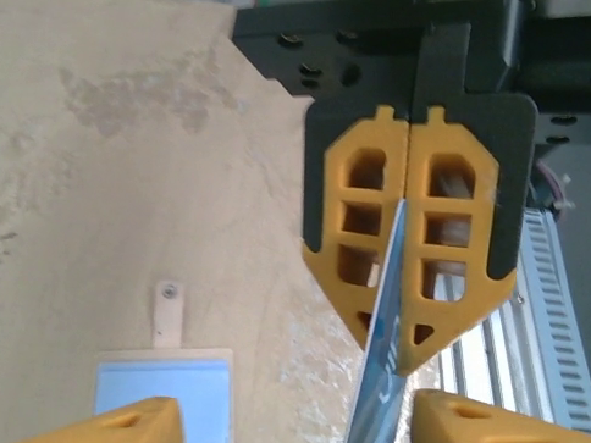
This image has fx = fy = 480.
From this vantage point, how far off is pixel (210,408)?
A) 25 centimeters B) 13 centimeters C) 34 centimeters D) 18 centimeters
C)
Give me the depth of pixel (82,256).
A) 40 centimeters B) 23 centimeters
A)
Pick the nearer of pixel (132,261) and pixel (384,252).
A) pixel (384,252) B) pixel (132,261)
A)
Give me the range from the camera to pixel (581,193).
A) 50 centimeters B) 28 centimeters C) 16 centimeters D) 9 centimeters
A)
Kindly provide the distance between pixel (132,261) and pixel (126,108).
A) 18 centimeters B) 33 centimeters
A)
